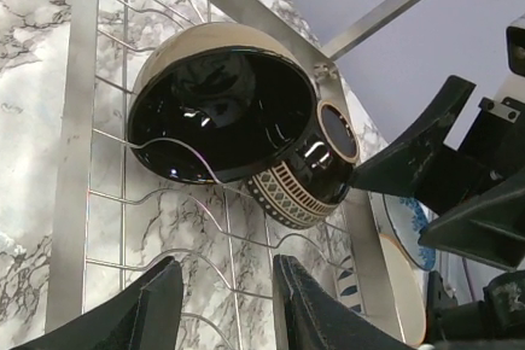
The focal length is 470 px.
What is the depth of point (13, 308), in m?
0.237
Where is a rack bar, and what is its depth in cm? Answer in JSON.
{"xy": [345, 38], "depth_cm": 52.2}
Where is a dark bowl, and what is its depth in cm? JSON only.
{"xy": [222, 88], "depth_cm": 29.6}
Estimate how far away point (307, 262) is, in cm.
45.4
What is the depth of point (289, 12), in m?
0.679
